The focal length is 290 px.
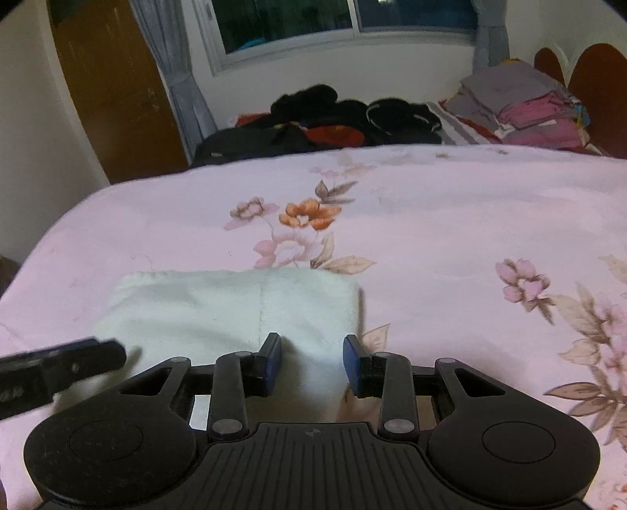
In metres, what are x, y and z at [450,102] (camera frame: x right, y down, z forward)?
(0.779, -0.950, 1.332)

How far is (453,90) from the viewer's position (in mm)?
1407

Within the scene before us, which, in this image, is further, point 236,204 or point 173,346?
point 236,204

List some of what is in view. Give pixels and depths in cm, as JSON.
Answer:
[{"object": "small white knitted garment", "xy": [219, 302], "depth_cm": 17.0}, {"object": "pink floral bedspread", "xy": [450, 219], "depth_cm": 24.4}]

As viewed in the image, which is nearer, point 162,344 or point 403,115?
point 162,344

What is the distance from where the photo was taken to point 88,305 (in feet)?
0.812

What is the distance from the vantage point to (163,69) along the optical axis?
4.185 ft

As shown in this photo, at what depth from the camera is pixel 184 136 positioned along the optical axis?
157.7 cm

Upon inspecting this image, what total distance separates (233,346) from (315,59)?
1.782 metres

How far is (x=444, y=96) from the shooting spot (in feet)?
4.754

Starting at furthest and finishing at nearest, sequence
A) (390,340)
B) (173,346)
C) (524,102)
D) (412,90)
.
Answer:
(412,90) > (524,102) > (390,340) > (173,346)

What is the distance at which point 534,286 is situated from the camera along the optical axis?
0.588ft

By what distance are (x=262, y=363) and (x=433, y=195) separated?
0.249 meters

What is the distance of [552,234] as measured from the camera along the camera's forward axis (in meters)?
0.209

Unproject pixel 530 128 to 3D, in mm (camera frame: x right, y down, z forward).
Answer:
(918, -601, 872)

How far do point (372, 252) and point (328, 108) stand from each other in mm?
1139

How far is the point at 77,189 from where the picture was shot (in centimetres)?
172.7

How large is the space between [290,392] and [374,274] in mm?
114
